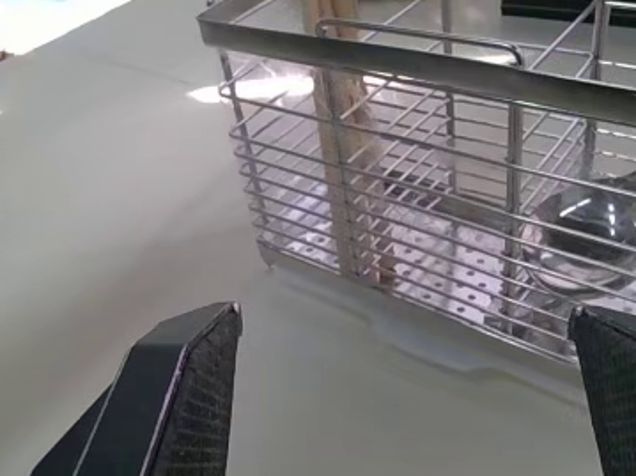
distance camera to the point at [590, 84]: 19.5 cm
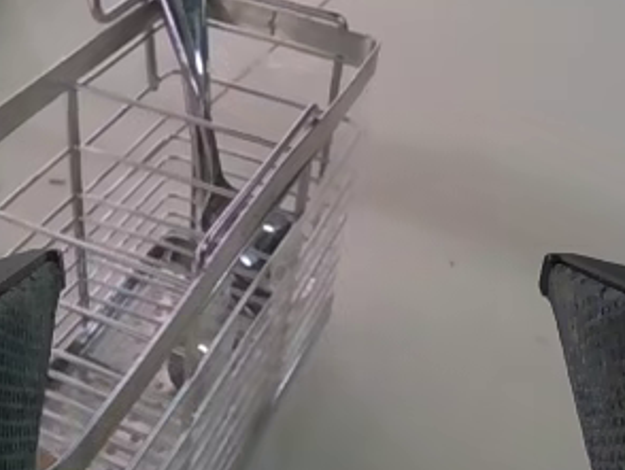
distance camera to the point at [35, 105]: 23.6 cm
